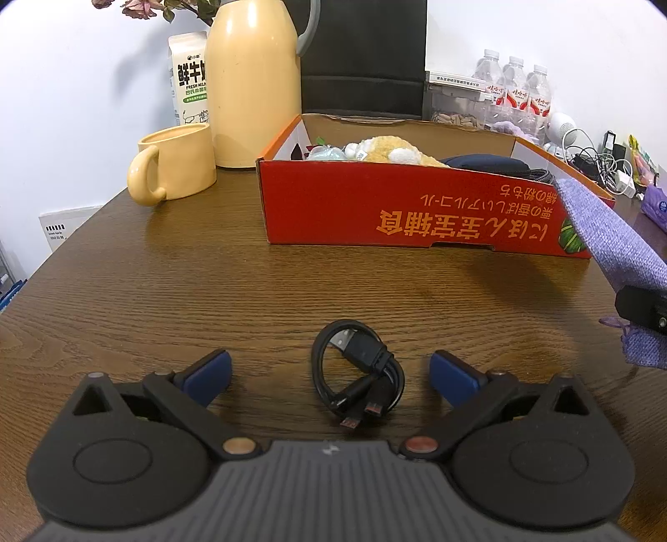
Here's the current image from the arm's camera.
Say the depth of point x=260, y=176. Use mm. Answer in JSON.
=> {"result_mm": 208}
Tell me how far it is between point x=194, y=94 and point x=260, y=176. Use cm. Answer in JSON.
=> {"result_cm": 35.6}
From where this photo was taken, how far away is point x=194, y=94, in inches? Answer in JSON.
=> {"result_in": 16.2}
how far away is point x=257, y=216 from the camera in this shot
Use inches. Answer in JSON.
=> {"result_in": 11.3}
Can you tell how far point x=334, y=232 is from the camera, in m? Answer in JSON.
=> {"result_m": 0.235}
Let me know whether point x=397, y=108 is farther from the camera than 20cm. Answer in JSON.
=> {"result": true}
